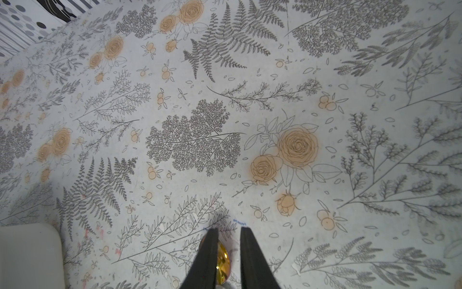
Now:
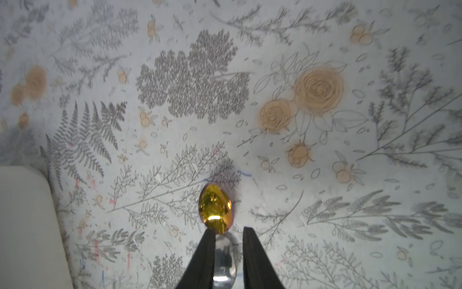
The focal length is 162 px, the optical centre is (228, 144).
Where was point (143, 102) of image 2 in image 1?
[151, 157]
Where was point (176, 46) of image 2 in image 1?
[180, 112]
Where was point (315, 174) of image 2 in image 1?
[302, 222]
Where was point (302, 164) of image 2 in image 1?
[290, 212]
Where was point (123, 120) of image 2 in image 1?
[132, 173]
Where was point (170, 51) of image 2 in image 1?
[175, 116]
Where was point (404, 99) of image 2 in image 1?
[369, 154]
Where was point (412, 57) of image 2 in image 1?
[369, 120]
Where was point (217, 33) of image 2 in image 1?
[212, 101]
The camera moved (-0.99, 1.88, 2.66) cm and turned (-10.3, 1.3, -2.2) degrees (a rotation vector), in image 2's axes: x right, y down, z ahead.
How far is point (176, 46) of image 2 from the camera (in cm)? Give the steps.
In image 1: (180, 112)
Lens distortion: small, but non-square pixels can throw off triangulation
Depth ≈ 17.5 cm
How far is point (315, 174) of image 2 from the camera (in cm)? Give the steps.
In image 1: (302, 222)
Lens distortion: small, but non-square pixels can throw off triangulation
Depth ≈ 13.9 cm
